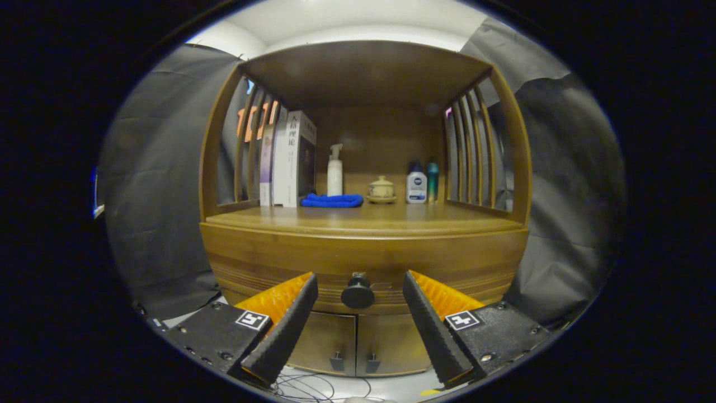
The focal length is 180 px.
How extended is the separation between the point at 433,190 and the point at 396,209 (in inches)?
7.70

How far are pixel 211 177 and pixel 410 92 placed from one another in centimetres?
53.0

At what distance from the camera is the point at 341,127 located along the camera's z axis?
528mm

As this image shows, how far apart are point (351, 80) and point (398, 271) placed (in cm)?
48.1

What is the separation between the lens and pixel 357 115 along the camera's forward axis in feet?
1.707

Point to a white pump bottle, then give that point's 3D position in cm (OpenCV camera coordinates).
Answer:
(334,172), at (-8.1, -10.6, 50.3)

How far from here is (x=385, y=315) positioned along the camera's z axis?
0.213 metres

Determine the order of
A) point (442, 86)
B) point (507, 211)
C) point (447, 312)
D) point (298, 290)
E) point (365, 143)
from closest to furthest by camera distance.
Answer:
point (447, 312) → point (298, 290) → point (507, 211) → point (442, 86) → point (365, 143)

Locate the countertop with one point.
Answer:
(363, 219)

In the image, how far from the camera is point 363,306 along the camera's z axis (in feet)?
0.541

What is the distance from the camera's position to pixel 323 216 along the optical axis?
0.300 meters

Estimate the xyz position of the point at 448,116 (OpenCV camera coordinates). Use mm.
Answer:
(272, -324, 462)

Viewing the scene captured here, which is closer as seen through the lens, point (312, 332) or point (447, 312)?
point (447, 312)

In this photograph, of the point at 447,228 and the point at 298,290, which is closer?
the point at 298,290

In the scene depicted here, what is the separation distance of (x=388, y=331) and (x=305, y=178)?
43.5 cm

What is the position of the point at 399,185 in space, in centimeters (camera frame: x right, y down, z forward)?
(11.1, -6.6, 54.1)

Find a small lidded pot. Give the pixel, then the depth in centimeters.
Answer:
[381,189], 47.0 centimeters

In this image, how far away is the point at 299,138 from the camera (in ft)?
1.267

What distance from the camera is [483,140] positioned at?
329 millimetres

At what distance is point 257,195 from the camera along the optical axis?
1.306ft

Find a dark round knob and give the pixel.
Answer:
(357, 293)

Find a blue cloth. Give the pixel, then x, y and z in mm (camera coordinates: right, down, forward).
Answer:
(332,200), at (-70, -10, 411)
